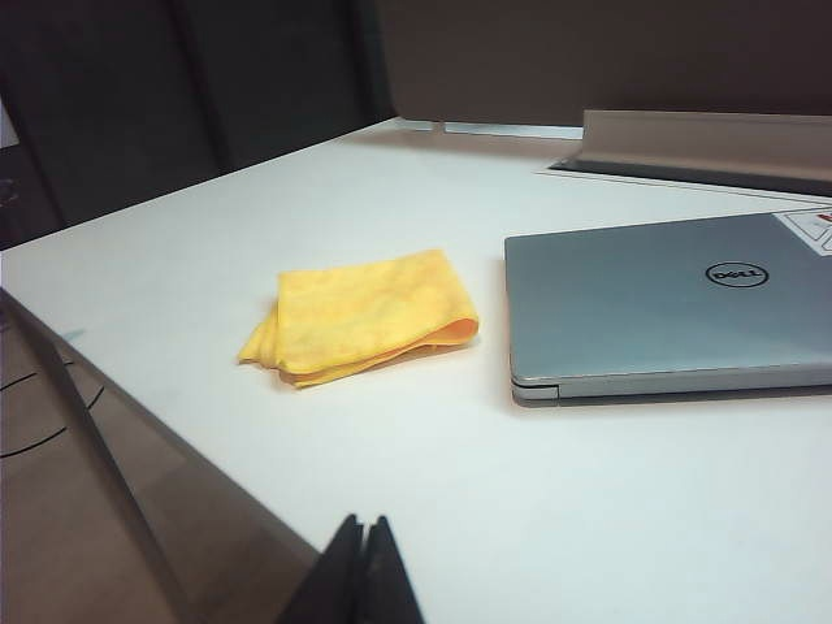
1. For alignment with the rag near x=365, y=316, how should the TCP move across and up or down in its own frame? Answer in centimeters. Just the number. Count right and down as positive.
[-4.2, 16.0]
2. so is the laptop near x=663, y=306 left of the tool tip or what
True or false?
False
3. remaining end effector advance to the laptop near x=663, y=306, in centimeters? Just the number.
28.1
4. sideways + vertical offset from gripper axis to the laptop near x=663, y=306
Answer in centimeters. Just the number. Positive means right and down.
[16.4, 12.3]
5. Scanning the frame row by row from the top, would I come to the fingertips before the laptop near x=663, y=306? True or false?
False
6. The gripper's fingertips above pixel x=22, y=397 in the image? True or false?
False
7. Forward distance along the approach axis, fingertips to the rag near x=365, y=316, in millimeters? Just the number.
322
